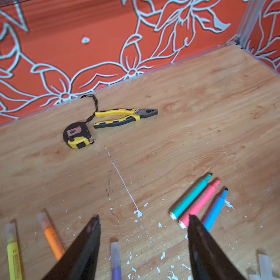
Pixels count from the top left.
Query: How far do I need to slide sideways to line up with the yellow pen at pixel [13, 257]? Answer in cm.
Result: 22.5 cm left.
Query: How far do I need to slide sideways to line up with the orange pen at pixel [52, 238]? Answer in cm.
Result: 16.2 cm left.
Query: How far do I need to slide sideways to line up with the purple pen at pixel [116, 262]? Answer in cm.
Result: 4.1 cm left.
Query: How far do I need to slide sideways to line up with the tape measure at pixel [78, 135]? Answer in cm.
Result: 14.9 cm left.
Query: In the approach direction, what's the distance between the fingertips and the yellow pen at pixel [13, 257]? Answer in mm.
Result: 100 mm.
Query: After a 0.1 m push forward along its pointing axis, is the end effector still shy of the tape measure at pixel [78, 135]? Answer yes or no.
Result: Yes.
